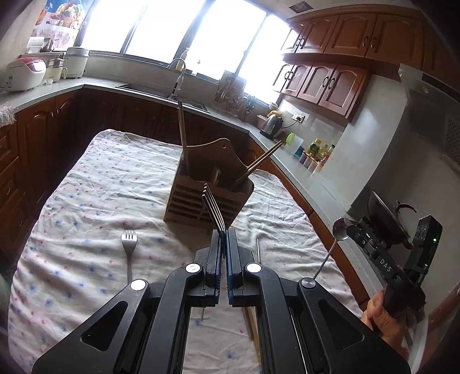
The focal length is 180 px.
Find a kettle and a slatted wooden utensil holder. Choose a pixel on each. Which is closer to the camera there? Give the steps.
Kettle: at (273, 122), depth ≈ 145.4 cm
Slatted wooden utensil holder: at (186, 206), depth ≈ 33.9 cm
Compare the depths: 33.9 < 145.4
Answer: slatted wooden utensil holder
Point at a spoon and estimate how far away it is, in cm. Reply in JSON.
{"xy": [339, 227], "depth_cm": 22.4}
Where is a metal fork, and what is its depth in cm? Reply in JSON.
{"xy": [128, 236], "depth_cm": 27.0}
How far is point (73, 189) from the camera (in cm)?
28.4
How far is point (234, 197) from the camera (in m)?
0.337
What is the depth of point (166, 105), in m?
1.147
